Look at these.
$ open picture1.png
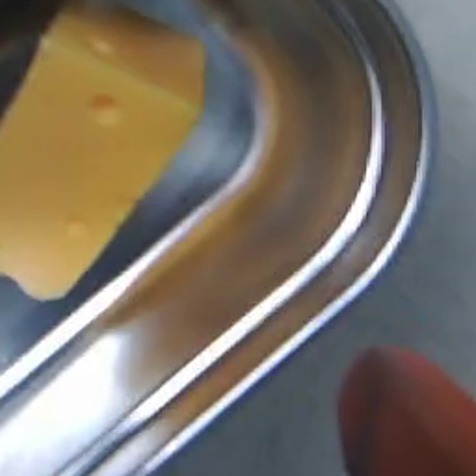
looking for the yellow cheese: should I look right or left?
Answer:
Left
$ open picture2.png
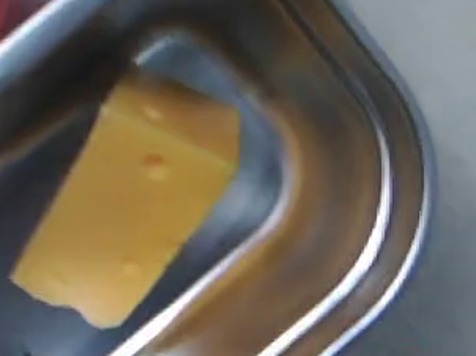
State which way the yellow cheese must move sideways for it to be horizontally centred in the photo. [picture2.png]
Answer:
Right
